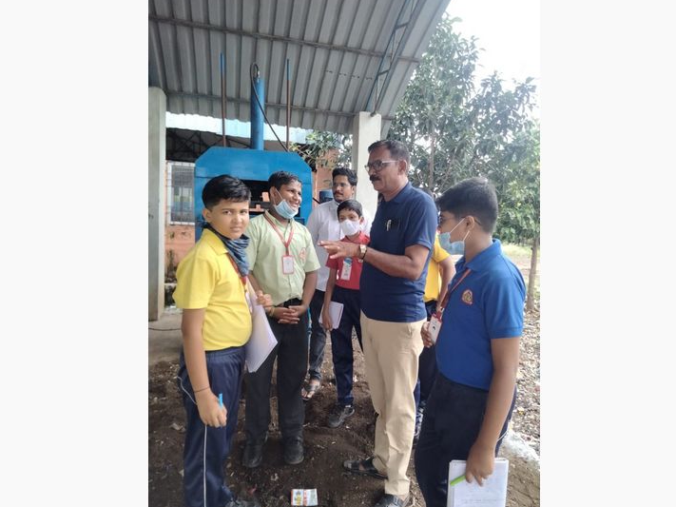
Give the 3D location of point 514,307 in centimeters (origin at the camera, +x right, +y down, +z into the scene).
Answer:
(61, 19, 131)

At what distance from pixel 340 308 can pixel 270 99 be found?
142 inches

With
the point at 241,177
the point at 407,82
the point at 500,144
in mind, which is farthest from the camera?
the point at 500,144

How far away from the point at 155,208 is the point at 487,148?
4.90m

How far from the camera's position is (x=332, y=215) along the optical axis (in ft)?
11.4

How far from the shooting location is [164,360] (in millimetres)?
4262

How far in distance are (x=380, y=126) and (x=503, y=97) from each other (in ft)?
6.30

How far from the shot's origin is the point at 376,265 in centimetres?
200

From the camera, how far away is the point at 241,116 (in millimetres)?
5534

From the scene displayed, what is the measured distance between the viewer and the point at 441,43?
5.63 meters

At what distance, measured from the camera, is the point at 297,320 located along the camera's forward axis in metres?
2.36

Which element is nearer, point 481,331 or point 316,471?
point 481,331

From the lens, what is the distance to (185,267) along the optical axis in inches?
62.8

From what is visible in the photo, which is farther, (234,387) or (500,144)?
(500,144)

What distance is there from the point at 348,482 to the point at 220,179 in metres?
1.96

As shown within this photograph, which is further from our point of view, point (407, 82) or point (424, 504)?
point (407, 82)

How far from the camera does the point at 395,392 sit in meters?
2.09

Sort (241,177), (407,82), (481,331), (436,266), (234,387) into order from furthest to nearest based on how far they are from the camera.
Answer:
(407,82) → (241,177) → (436,266) → (234,387) → (481,331)

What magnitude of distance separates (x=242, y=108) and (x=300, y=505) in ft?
16.2

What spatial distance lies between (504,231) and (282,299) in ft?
18.3

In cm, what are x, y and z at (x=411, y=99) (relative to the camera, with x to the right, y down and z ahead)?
(114, -240, 587)

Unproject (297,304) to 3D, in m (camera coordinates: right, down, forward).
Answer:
(-0.27, 0.34, 2.49)

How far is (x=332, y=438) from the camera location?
2.83 m
